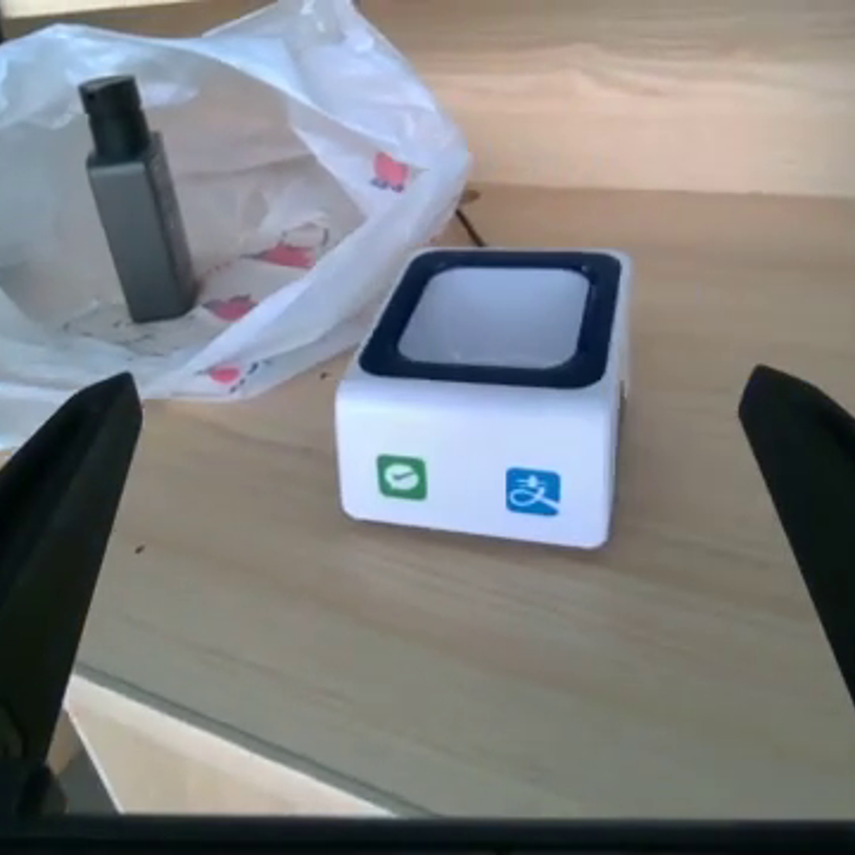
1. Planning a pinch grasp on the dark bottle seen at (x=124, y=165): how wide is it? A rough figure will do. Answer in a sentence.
The dark bottle seen at (x=124, y=165) measures 4 centimeters across.
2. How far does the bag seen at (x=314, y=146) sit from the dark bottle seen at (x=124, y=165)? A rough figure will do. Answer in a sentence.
Measured in 3D, the distance from the dark bottle seen at (x=124, y=165) to the bag seen at (x=314, y=146) is 12 centimeters.
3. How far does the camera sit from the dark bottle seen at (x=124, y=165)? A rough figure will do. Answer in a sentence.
The dark bottle seen at (x=124, y=165) is at a depth of 44 centimeters.
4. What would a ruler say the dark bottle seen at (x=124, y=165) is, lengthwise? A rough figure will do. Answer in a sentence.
Physically, the dark bottle seen at (x=124, y=165) is about 14 centimeters in length.
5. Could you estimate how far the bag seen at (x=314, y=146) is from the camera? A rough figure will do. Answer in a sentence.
In camera coordinates, the bag seen at (x=314, y=146) has a depth of 50 centimeters.
